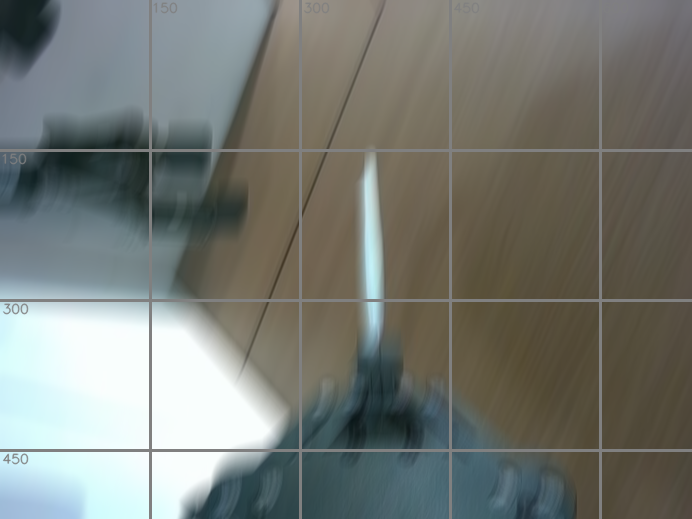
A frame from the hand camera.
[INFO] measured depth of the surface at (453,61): 516 millimetres
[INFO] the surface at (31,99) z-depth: 729 millimetres
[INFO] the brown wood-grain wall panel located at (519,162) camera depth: 436 millimetres
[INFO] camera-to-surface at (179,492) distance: 403 millimetres
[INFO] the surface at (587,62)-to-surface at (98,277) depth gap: 479 millimetres
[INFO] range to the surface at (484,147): 469 millimetres
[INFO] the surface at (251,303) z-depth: 747 millimetres
